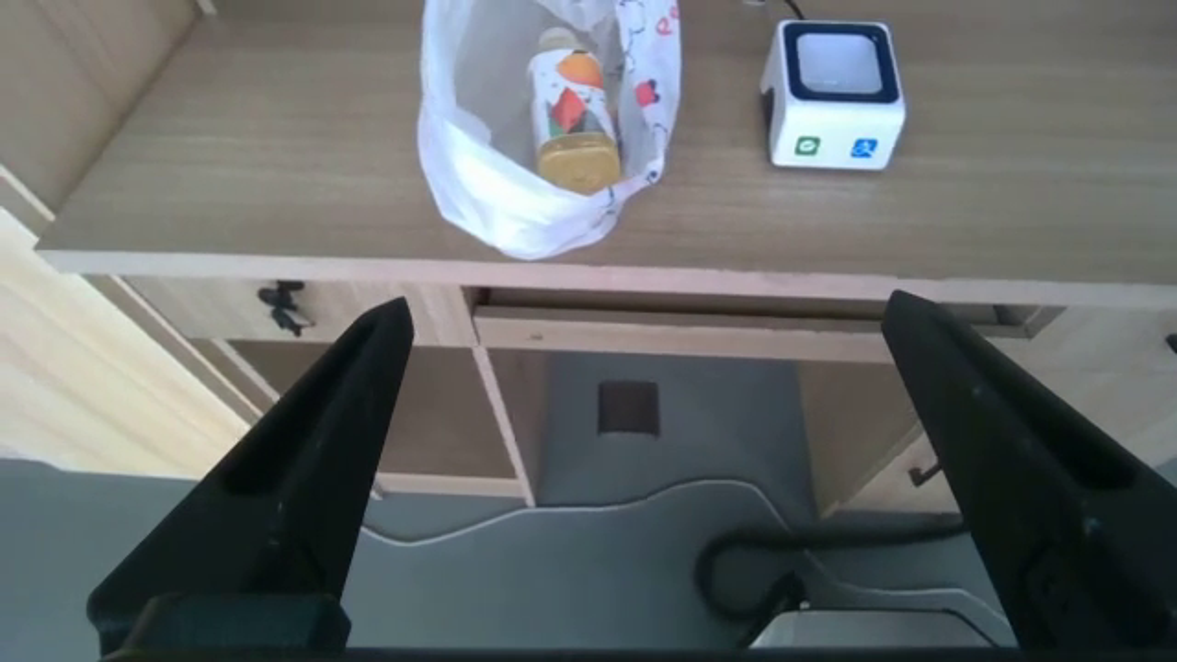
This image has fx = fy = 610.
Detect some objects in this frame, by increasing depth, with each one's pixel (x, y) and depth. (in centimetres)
- white plastic bag: [477, 151], 38.0 cm
- juice bottle: [574, 131], 44.2 cm
- black cable: [786, 593], 100.1 cm

